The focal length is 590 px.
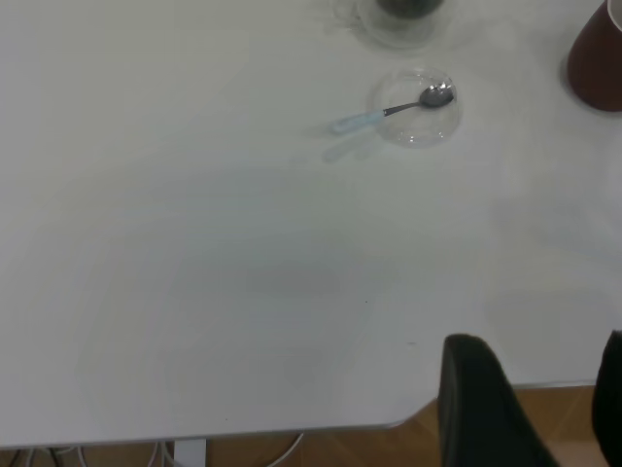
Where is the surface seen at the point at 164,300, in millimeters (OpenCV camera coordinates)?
(-123, 48, 479)

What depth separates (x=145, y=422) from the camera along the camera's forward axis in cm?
44.0

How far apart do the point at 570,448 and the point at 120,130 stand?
0.94 meters

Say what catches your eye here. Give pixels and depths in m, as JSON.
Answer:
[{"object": "spoon", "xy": [374, 117], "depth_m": 0.556}]

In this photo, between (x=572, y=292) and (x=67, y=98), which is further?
(x=67, y=98)

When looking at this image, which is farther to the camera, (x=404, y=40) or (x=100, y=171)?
(x=404, y=40)

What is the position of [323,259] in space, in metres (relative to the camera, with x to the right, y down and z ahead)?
(0.005, 0.016, 0.496)

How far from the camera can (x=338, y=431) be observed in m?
0.45

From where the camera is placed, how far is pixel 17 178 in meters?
0.52

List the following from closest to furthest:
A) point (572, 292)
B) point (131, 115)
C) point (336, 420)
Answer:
point (336, 420) → point (572, 292) → point (131, 115)

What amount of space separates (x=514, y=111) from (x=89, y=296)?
411mm

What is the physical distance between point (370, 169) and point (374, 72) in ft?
0.36

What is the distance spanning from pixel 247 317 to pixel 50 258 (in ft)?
0.56

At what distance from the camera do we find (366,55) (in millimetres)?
589

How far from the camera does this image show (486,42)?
59.8 cm

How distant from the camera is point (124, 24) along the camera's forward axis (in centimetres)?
59.8

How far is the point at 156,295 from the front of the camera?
1.577ft

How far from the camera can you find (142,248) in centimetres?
49.7
